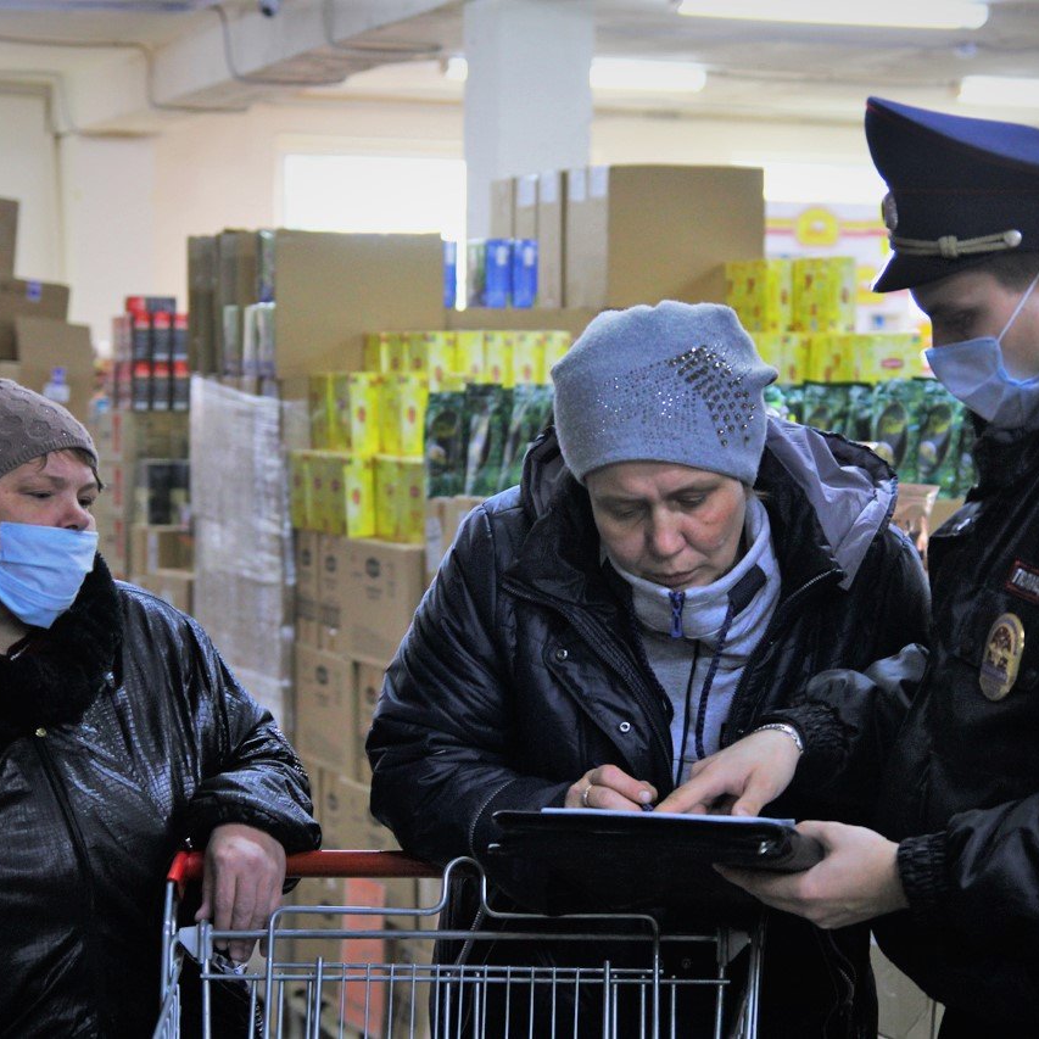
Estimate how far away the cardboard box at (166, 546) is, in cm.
755.5
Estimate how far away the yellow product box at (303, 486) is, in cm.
580.1
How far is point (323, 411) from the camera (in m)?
5.766
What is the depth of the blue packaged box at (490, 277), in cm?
633.6
